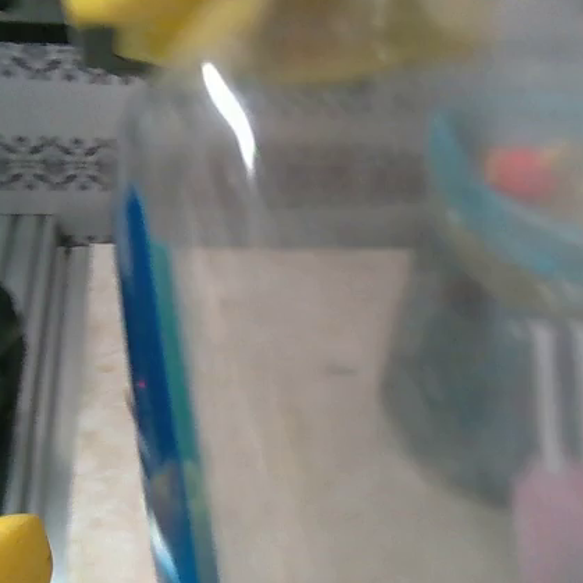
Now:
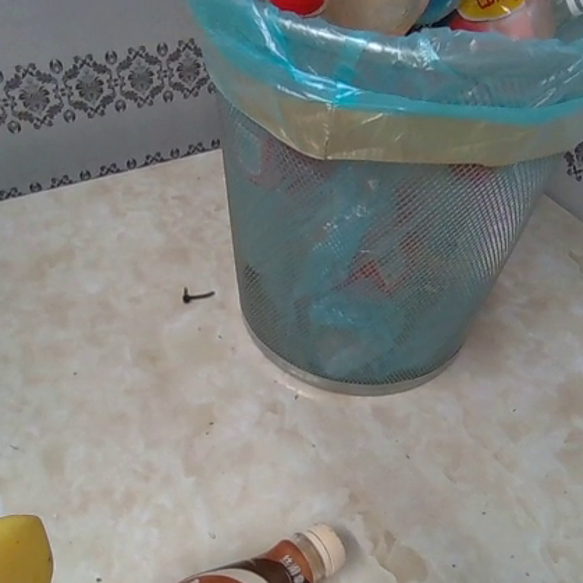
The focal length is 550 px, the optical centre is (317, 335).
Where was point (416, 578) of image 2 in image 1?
out of view
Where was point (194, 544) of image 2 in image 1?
out of view
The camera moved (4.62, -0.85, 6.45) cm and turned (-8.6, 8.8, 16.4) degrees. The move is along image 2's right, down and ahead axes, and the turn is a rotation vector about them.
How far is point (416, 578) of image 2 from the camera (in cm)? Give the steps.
Match in image 1: out of view, so can't triangulate
Estimated depth: about 36.1 cm
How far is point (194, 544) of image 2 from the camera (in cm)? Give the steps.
Match in image 1: out of view, so can't triangulate
Estimated depth: about 36.3 cm
